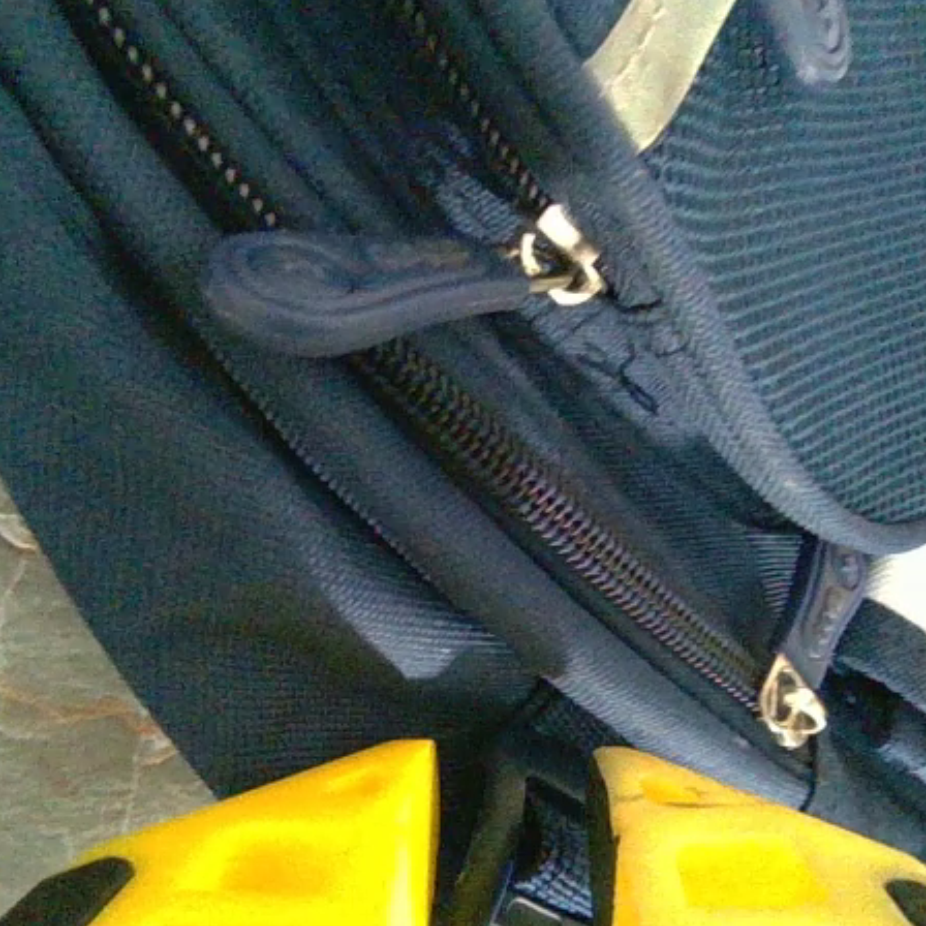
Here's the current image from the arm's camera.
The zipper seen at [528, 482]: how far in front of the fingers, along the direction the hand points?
0.5 inches
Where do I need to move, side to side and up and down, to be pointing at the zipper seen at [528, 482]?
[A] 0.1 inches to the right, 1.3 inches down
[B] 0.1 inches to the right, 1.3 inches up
B
